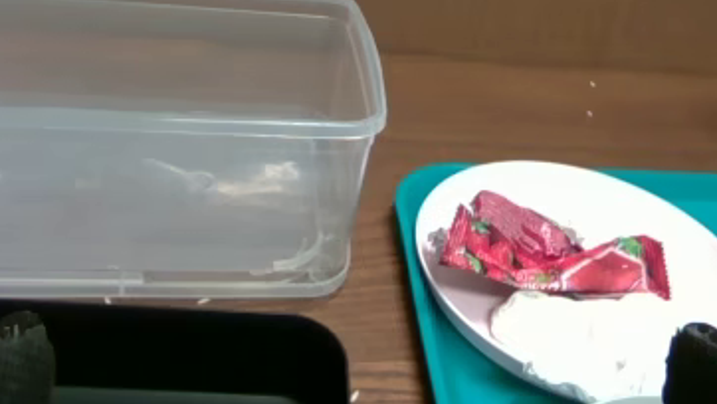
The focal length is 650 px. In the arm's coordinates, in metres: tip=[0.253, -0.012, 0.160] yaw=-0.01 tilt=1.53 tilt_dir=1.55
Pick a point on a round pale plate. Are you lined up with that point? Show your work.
Round pale plate: pixel (595, 204)
Going straight down, the gripper lands: below the image
Gap right in the image ≈ 0.172 m
Gap up in the image ≈ 0.273 m
Image right, in the arm's axes = (cos(yaw), sin(yaw)) = (cos(-0.01), sin(-0.01)) = (1.000, -0.010)
Image up, in the arm's axes = (-sin(yaw), cos(yaw)) = (0.010, 1.000)
Move = gap right × image right + gap up × image up = 0.172 × (1.000, -0.010) + 0.273 × (0.010, 1.000) = (0.175, 0.271) m
New position = tip + move = (0.253, -0.012) + (0.175, 0.271) = (0.428, 0.259) m
Distance to move = √(0.175² + 0.271²) = 0.323 m
Lined up (within 0.02 m)? 0.323 ≥ 0.02, so no
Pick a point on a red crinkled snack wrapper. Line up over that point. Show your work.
Red crinkled snack wrapper: pixel (618, 268)
Going straight down, the gripper lands: below the image
Gap right in the image ≈ 0.153 m
Gap up in the image ≈ 0.190 m
Image right, in the arm's axes = (cos(yaw), sin(yaw)) = (cos(-0.01), sin(-0.01)) = (1.000, -0.010)
Image up, in the arm's axes = (-sin(yaw), cos(yaw)) = (0.010, 1.000)
Move = gap right × image right + gap up × image up = 0.153 × (1.000, -0.010) + 0.190 × (0.010, 1.000) = (0.155, 0.188) m
New position = tip + move = (0.253, -0.012) + (0.155, 0.188) = (0.408, 0.176) m
Distance to move = √(0.155² + 0.188²) = 0.244 m
Already lined up (within 0.02 m)? 0.244 ≥ 0.02, so no
